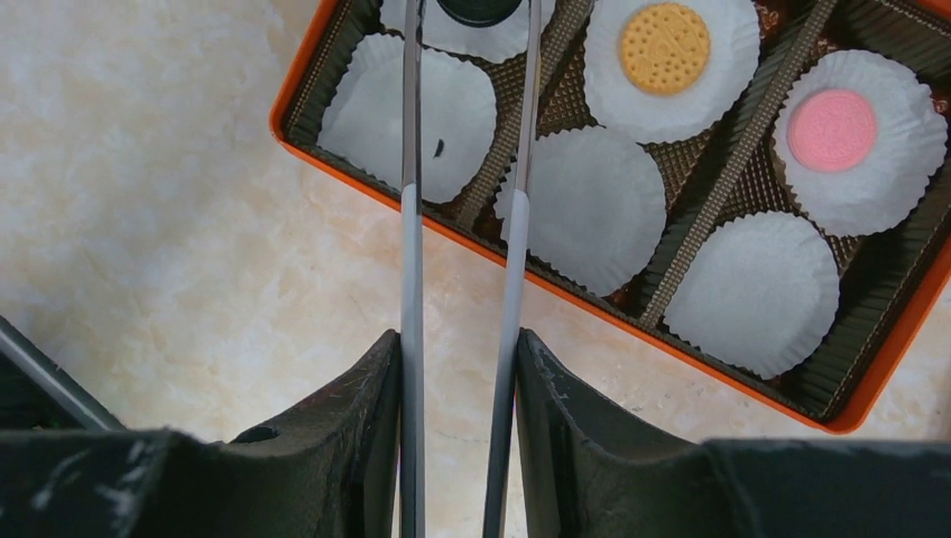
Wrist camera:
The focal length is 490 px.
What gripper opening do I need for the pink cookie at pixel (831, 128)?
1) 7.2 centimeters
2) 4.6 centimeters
2
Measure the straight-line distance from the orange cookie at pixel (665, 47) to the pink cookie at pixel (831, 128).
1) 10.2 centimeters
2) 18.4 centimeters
1
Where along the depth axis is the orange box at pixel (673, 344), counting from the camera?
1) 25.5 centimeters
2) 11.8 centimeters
1
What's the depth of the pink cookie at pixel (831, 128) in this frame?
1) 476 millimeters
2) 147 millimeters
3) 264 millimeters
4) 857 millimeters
3
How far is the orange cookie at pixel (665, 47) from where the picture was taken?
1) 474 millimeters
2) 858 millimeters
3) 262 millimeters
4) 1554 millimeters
3
